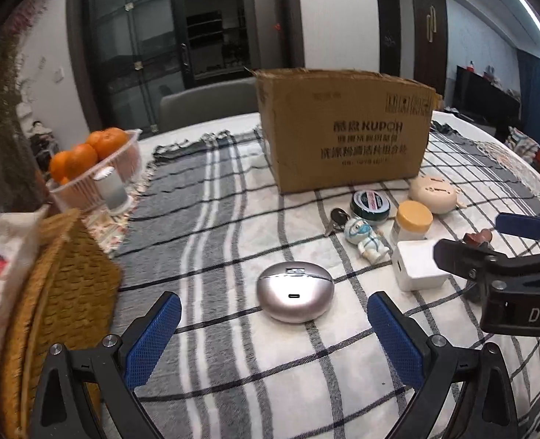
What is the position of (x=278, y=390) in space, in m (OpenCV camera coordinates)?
(0.005, 0.120, 0.126)

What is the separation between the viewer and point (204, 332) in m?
0.17

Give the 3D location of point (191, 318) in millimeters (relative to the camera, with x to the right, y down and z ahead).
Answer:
(-69, 85, 175)

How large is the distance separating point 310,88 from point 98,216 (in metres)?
0.39

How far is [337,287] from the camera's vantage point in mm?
186

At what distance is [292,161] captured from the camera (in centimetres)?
25.7

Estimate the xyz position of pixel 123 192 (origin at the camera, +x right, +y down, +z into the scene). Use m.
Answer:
(-0.240, -0.047, 0.314)

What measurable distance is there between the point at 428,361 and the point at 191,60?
1651 millimetres

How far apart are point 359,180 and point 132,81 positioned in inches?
64.37

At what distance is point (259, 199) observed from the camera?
0.29 metres

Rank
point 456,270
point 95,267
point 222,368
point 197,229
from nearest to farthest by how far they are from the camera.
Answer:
point 456,270 < point 222,368 < point 95,267 < point 197,229

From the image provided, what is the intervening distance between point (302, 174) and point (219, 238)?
12.4 cm

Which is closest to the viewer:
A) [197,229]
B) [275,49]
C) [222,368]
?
[222,368]

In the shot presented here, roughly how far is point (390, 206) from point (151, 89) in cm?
162.6

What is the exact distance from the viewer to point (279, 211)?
272 millimetres

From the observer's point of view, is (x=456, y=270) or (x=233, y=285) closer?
(x=456, y=270)

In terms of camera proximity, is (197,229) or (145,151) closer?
(197,229)

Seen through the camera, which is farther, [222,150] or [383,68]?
[383,68]

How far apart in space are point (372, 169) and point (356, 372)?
246mm

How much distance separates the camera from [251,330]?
0.541 ft

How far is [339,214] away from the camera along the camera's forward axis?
24.8 centimetres

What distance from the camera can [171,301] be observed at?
0.320ft

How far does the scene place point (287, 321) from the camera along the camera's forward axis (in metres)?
0.16
